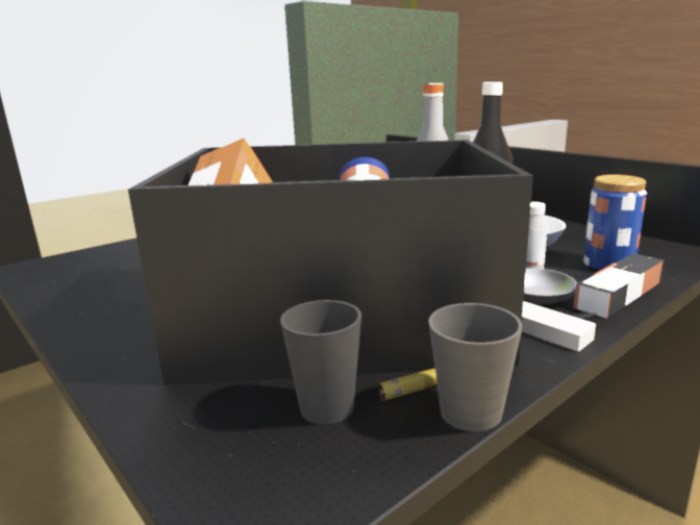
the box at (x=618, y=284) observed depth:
71 cm.
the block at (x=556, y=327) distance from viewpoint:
64 cm.
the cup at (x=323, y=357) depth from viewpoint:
49 cm.
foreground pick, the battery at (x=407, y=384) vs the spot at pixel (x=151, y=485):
The spot at pixel (x=151, y=485).
